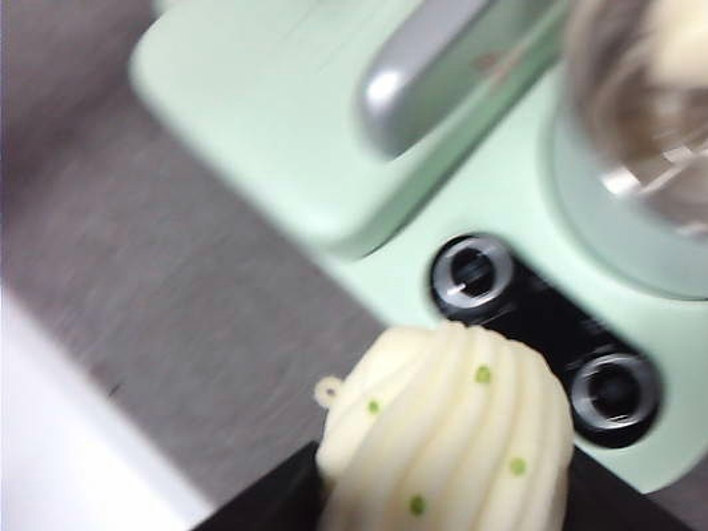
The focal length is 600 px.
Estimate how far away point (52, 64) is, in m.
0.42
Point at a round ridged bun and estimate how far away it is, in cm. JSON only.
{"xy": [445, 453], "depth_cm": 10.2}
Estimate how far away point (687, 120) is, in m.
0.25
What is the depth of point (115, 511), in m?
0.35
